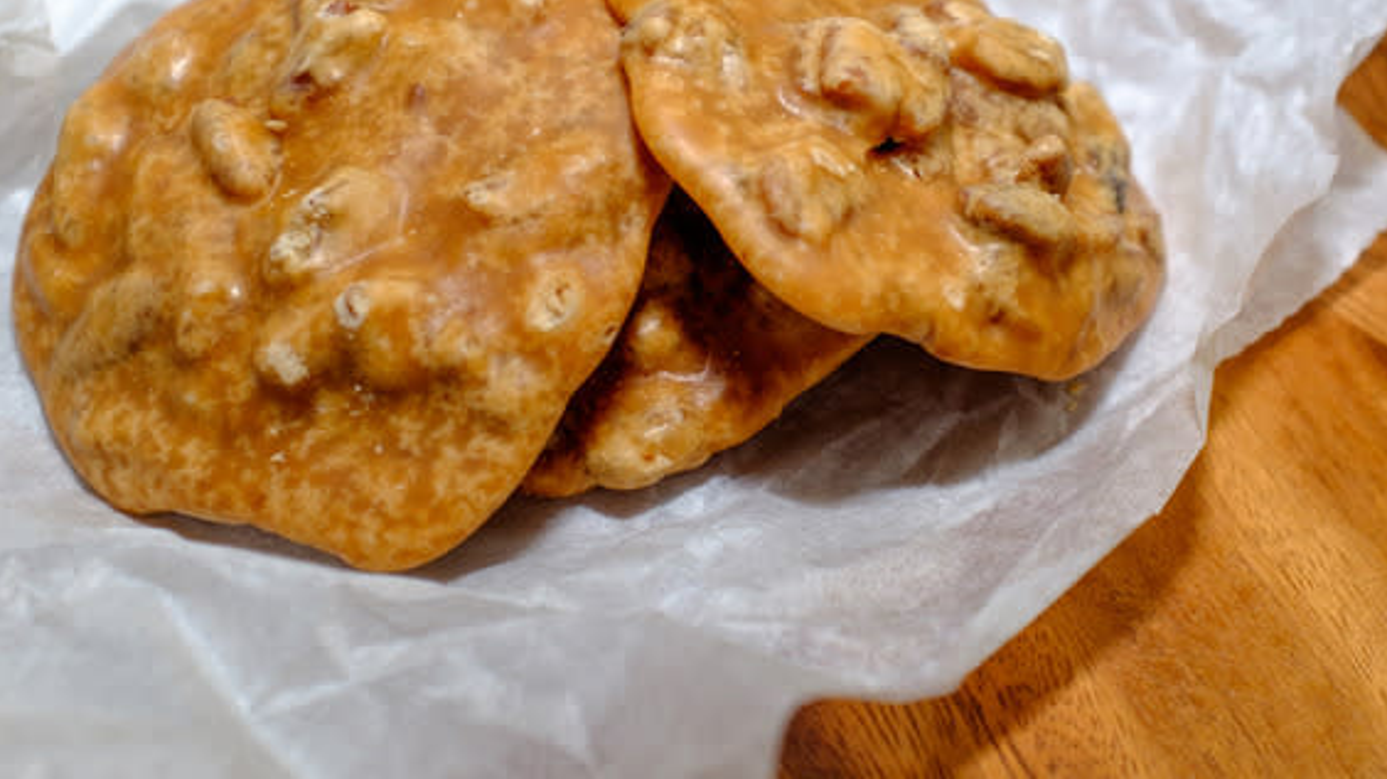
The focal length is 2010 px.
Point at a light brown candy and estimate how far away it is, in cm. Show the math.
Position in the image: (338, 246)
Edge pixels: (87, 477), (603, 6)
Apparent size = √((603 - 87)² + (477 - 6)²) = 699 px
True size ≈ 7.7 cm
Distance = focal length · true size / apparent size = 2010 · 7.7 / 699 = 22.1 cm
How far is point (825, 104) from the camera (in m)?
0.222
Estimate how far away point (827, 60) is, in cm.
22.3
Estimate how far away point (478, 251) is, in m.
0.216
